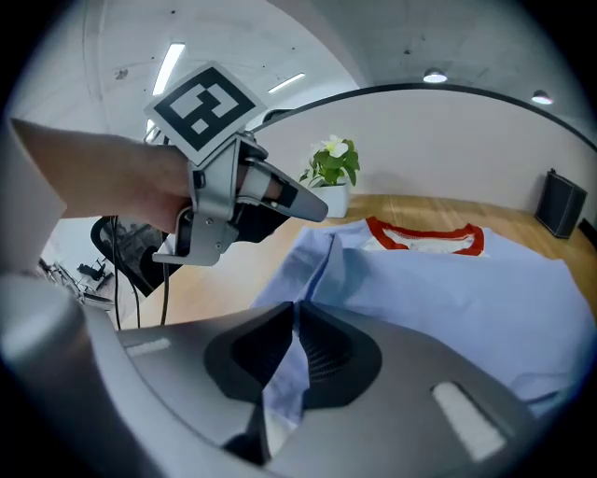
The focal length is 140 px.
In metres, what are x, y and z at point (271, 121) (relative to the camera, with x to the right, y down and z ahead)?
(-0.079, -0.329, 0.348)

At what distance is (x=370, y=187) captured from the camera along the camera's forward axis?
326mm

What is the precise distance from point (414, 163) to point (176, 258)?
42.3cm

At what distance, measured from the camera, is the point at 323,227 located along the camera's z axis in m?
0.259

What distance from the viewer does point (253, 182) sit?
0.111 metres

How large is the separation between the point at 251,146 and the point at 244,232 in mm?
102

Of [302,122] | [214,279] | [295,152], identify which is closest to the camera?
[214,279]

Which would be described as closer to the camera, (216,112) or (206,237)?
(216,112)

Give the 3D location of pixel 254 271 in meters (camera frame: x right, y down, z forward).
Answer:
(-0.066, 0.056, 0.201)

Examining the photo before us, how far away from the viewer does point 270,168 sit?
10.9 centimetres

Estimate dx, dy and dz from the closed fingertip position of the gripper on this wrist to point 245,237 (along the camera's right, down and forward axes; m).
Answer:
(-0.058, -0.048, 0.061)

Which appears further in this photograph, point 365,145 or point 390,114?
point 365,145

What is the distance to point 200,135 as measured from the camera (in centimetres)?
6.8

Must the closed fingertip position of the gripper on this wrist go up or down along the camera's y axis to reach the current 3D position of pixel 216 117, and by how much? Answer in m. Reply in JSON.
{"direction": "up", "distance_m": 0.129}

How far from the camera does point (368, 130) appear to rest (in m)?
0.250

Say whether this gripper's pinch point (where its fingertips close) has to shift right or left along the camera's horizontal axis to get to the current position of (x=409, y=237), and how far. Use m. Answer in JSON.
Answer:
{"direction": "right", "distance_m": 0.164}

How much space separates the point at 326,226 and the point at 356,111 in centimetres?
26.3

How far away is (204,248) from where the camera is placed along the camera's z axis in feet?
0.366

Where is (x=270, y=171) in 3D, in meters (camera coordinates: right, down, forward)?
(-0.024, -0.052, 0.110)

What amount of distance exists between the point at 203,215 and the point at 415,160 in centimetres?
38.3

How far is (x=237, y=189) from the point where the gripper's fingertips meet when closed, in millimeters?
100

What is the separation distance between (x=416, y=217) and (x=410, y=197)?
9.6 cm

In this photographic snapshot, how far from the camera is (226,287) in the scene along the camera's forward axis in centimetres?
18.5

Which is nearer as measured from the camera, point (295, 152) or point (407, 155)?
point (407, 155)

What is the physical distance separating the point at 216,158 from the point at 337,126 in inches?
12.49

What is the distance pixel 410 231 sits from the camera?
18.1cm

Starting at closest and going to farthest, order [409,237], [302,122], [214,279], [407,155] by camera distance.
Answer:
[409,237], [214,279], [407,155], [302,122]
